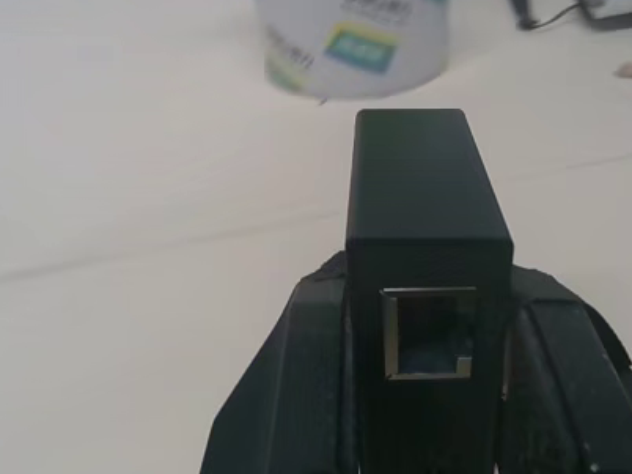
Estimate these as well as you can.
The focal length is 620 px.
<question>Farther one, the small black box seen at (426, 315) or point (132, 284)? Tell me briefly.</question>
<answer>The farther one is point (132, 284).</answer>
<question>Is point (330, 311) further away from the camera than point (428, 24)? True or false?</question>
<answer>False.</answer>
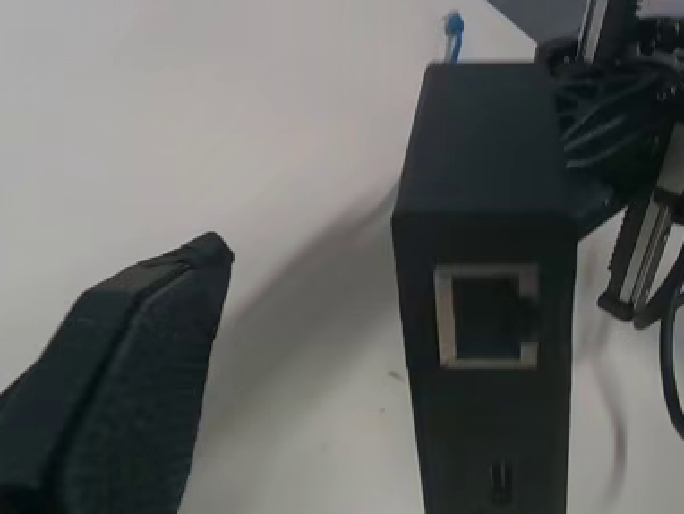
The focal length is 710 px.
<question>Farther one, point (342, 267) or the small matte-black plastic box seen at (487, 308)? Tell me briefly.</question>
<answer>The farther one is point (342, 267).</answer>
